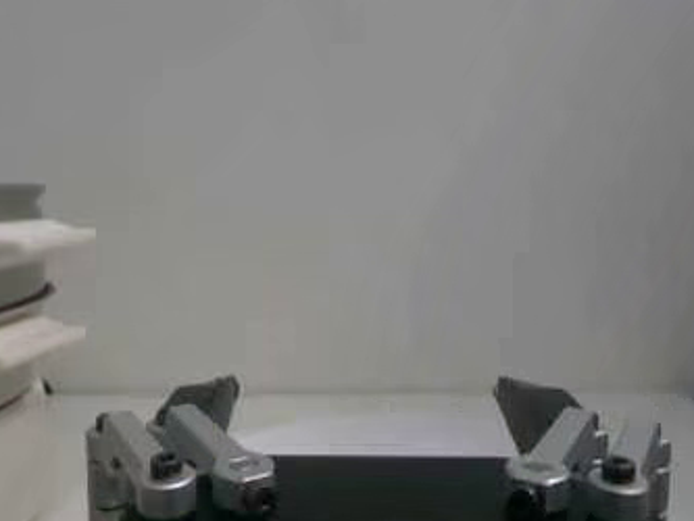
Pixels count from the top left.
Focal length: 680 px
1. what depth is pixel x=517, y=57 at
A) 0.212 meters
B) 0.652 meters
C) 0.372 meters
B)
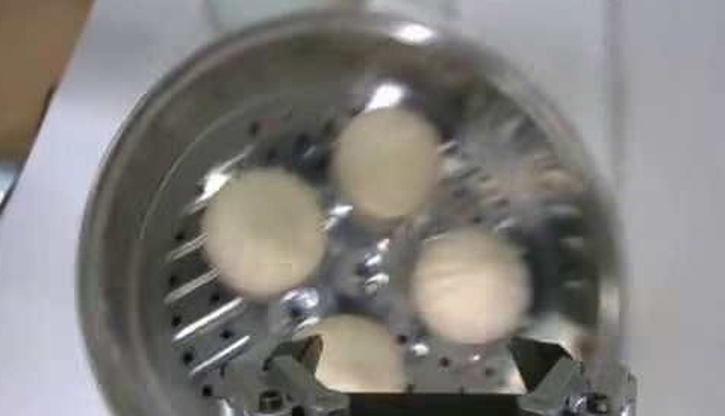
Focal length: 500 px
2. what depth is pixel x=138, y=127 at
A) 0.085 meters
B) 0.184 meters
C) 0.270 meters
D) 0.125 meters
C)
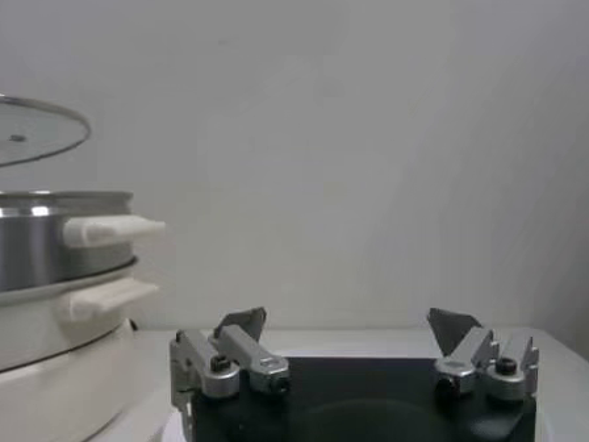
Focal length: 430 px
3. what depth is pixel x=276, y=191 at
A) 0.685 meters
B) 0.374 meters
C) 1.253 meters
A)
